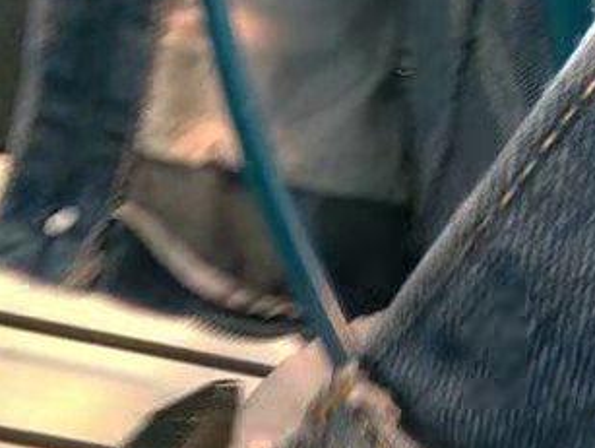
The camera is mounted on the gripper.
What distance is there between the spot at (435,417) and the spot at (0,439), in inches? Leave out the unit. 30.0
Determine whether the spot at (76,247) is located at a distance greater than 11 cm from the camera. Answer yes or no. yes
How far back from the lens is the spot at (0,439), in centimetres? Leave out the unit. 76.4
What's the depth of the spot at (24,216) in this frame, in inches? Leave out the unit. 10.3
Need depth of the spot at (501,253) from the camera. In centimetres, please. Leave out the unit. 7.5
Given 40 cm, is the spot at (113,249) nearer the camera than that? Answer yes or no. yes
